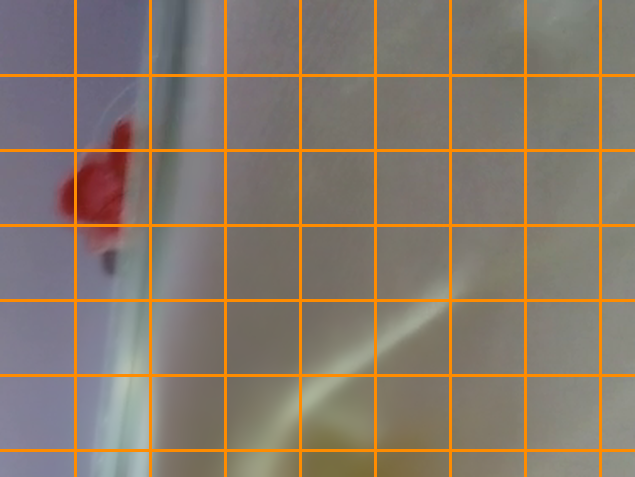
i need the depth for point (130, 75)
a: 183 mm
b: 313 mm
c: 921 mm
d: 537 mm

b

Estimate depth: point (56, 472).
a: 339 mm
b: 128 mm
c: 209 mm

a

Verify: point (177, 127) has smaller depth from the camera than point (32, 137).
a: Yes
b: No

b

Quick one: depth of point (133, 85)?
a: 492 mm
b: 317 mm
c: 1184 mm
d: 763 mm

b

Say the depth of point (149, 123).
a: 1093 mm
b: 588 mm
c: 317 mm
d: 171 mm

c

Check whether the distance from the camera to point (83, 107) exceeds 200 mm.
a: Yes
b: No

a

